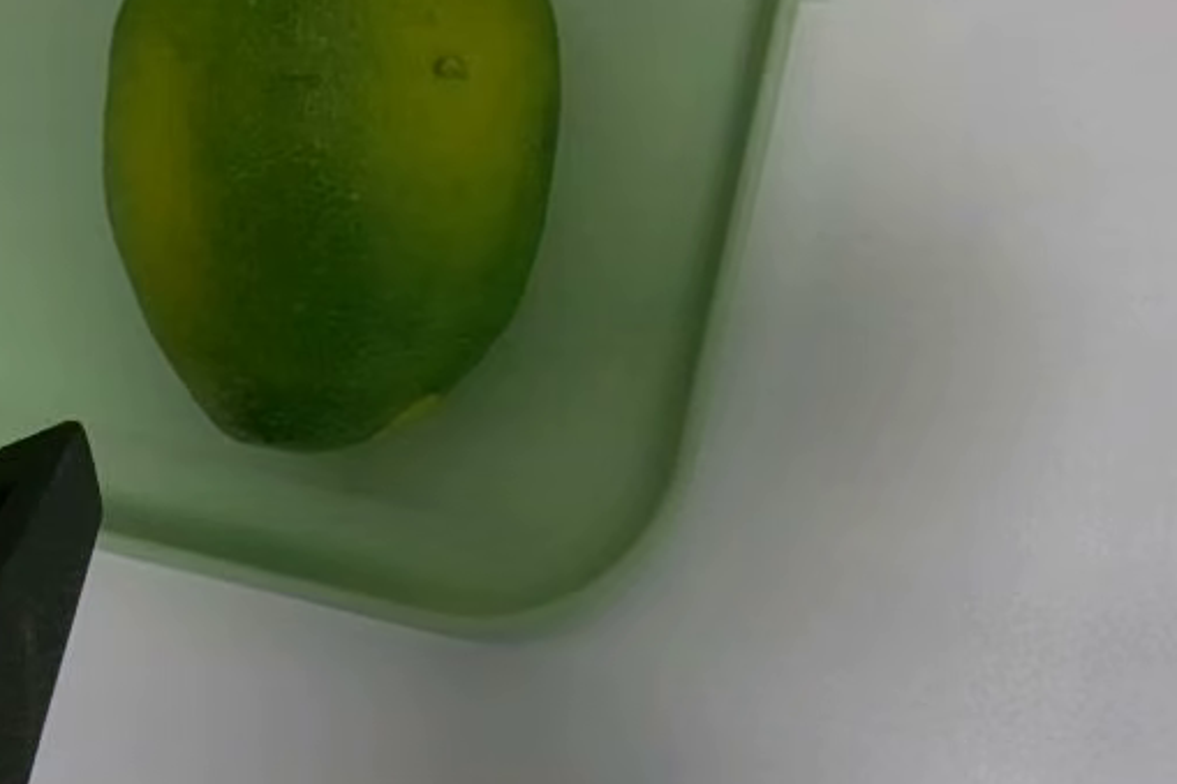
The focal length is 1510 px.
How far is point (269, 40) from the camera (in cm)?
18.2
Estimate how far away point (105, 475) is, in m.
0.257
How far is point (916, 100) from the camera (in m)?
0.234
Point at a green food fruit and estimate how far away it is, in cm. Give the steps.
Position in the image: (329, 42)
Endpoints: (105, 137), (553, 137)
Span in the image = 553 - 105 = 448 px
Real span ≈ 5.8 cm
Depth = focal length * real span / span in the image = 1510 * 5.8 / 448 = 19.5 cm
